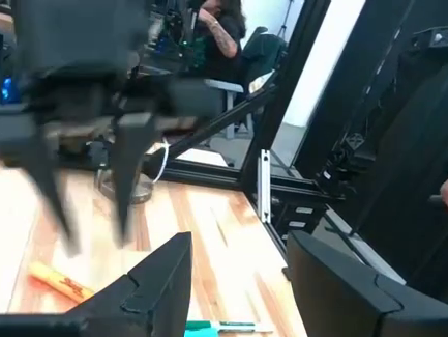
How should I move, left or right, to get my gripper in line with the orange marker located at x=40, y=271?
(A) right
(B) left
(B) left
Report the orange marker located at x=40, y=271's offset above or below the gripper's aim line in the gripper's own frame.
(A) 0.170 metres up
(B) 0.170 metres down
(B) 0.170 metres down
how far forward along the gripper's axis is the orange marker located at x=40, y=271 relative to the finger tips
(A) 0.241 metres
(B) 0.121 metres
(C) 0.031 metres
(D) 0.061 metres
(A) 0.241 metres
